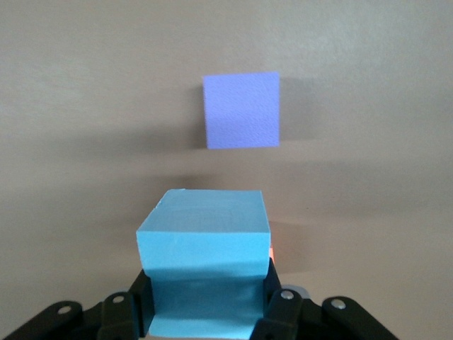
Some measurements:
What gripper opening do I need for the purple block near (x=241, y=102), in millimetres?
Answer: ~57 millimetres
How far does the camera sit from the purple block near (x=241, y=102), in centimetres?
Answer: ~21.3 centimetres
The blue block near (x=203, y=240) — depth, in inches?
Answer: ~4.9 inches
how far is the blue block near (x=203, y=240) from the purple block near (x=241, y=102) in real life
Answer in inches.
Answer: ~4.9 inches
